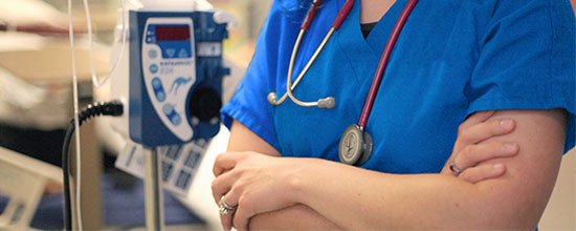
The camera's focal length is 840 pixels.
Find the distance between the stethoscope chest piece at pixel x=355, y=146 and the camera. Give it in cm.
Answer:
88.2 cm
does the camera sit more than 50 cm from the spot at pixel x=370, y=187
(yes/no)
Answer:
yes
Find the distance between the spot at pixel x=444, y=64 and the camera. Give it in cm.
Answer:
84.6 cm
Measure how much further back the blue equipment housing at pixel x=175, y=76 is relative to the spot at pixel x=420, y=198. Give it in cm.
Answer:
36.1 cm
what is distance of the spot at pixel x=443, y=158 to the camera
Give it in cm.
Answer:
85.6 cm
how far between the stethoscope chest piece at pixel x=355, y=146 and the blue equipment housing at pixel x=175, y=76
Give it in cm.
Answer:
38.2 cm
